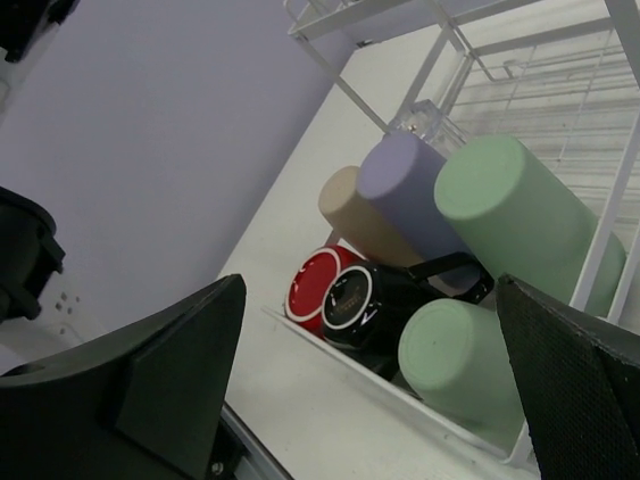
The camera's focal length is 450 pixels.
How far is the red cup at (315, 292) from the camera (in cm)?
37.8
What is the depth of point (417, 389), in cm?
23.5
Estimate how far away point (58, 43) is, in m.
0.69
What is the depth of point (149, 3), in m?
0.77
